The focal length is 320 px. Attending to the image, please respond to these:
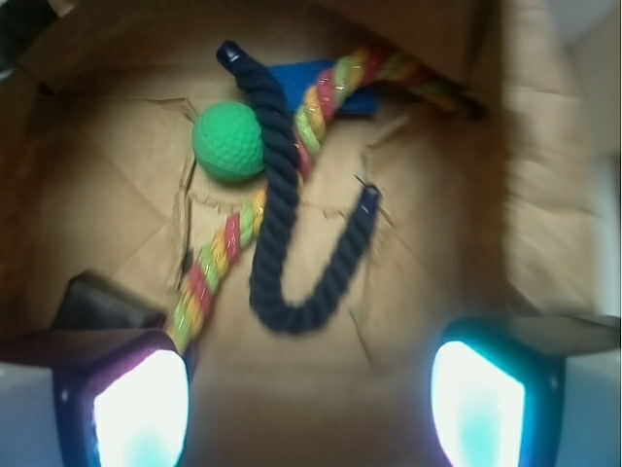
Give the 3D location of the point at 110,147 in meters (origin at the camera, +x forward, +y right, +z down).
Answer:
(0.184, -0.109, -0.054)

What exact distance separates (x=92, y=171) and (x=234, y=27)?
11.7 centimetres

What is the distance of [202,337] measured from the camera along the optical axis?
177 millimetres

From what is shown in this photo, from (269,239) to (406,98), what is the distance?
0.386ft

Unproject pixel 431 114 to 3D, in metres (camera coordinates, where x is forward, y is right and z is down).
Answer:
(0.181, 0.079, -0.071)

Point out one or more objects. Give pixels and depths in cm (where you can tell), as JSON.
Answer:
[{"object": "green ball", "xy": [229, 142], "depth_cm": 16.2}, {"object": "flat blue square", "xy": [301, 79], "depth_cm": 17.6}, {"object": "red-yellow-green striped rope", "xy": [227, 238]}, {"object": "crumpled bag walls", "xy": [545, 196]}, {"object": "blue rope", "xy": [275, 196]}]

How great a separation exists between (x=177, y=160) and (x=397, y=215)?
0.13 metres

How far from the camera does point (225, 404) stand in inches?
6.89

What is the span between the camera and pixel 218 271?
174 millimetres

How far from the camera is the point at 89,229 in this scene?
180 millimetres

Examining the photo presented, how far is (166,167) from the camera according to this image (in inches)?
7.30

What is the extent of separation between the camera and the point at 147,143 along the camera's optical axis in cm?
18.6

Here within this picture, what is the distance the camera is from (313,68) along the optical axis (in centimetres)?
17.6

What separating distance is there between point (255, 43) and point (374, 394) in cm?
21.2

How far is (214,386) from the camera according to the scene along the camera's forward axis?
175mm
